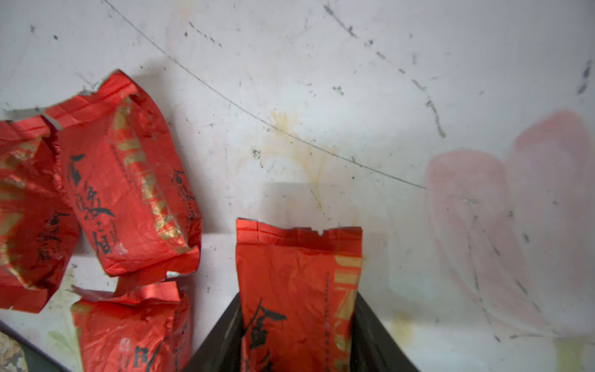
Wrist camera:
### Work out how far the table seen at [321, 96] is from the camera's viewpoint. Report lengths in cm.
about 10.4 centimetres

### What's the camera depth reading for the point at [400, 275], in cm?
about 10.7 centimetres

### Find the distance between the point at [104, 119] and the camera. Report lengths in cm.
about 9.7 centimetres

